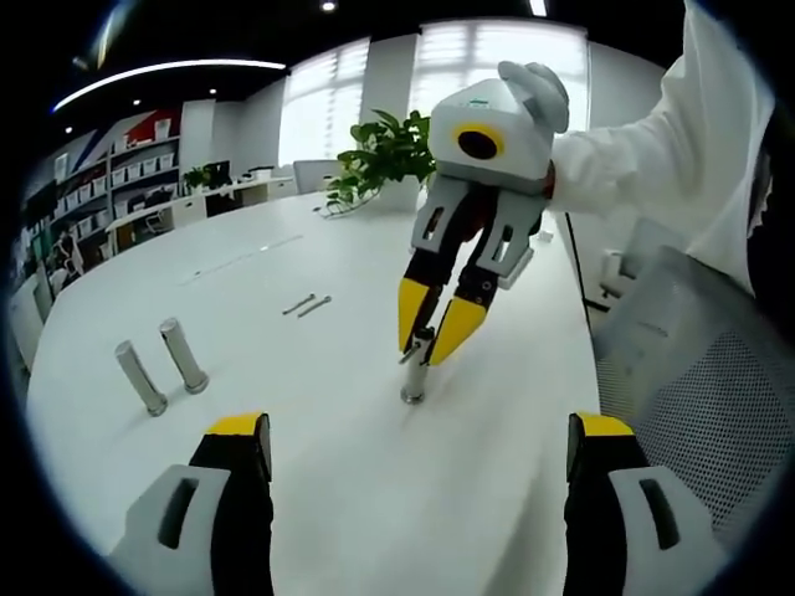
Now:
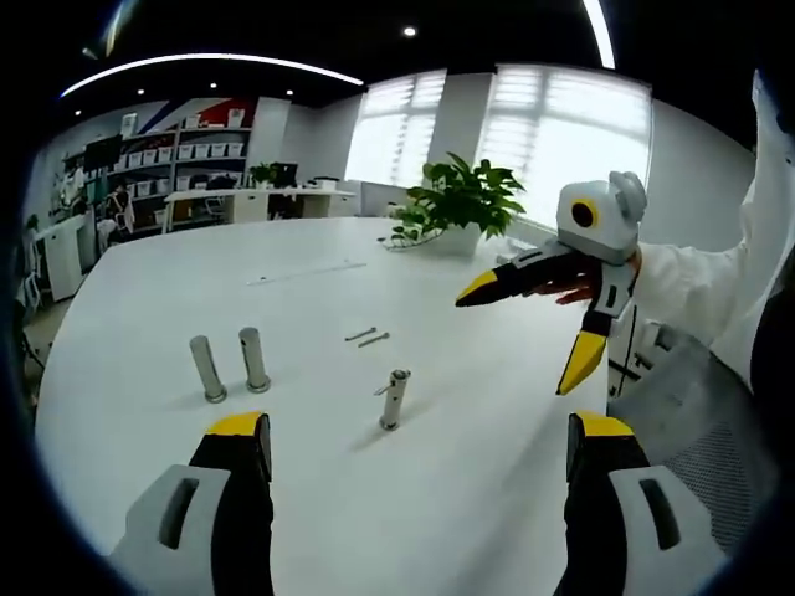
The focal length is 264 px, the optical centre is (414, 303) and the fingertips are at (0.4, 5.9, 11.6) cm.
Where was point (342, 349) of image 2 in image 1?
[280, 324]
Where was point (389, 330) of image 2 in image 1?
[330, 294]
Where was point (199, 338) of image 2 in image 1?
[123, 345]
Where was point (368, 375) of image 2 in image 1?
[310, 343]
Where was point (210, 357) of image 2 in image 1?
[138, 365]
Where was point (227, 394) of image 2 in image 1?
[168, 402]
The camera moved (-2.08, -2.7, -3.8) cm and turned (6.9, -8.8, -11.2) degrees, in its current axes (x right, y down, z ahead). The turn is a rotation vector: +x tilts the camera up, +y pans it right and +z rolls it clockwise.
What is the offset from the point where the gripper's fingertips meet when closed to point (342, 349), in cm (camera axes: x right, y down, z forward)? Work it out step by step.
In image 1: (280, 324)
Lens distortion: too large to triangulate
Depth ≈ 31.4 cm
Right of the camera ≈ -8.9 cm
Down from the camera ≈ 5.7 cm
Offset = (right, down, depth) - fingertips = (-8.9, 5.7, 31.4) - (0.4, 5.9, 11.6) = (-9.3, -0.2, 19.8) cm
Between the fingers? no
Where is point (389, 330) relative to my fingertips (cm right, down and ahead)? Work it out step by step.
In image 1: (330, 294)
Lens distortion: too large to triangulate
Depth ≈ 37.6 cm
Right of the camera ≈ -3.6 cm
Down from the camera ≈ 4.0 cm
Offset = (right, down, depth) - fingertips = (-3.6, 4.0, 37.6) - (0.4, 5.9, 11.6) = (-4.0, -1.9, 26.0) cm
Between the fingers? no
